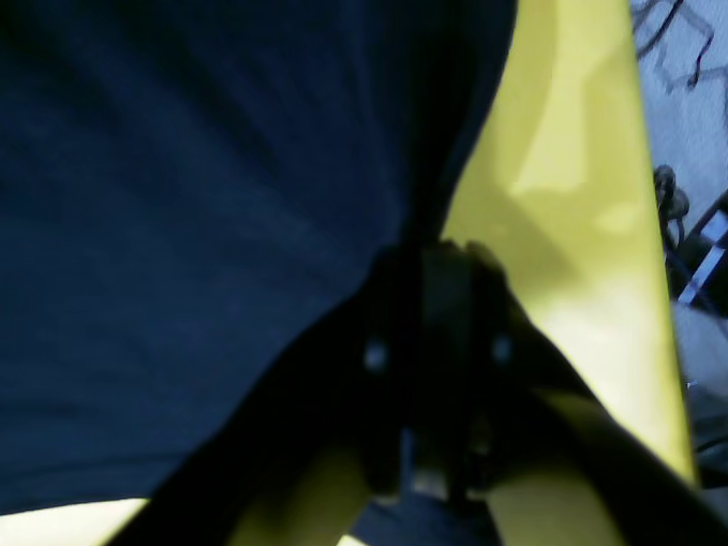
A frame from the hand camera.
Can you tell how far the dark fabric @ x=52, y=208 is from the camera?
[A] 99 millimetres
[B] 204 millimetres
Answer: B
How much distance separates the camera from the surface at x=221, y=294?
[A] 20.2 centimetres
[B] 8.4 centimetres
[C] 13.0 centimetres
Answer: A
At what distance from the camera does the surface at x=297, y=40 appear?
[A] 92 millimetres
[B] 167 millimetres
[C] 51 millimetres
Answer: B
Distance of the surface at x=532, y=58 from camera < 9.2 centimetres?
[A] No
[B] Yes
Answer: A
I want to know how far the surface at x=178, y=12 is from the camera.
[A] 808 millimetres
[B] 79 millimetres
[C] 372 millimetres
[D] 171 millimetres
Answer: D
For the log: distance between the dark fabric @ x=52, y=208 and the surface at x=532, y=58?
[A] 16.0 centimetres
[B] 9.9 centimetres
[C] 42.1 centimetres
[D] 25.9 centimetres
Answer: A
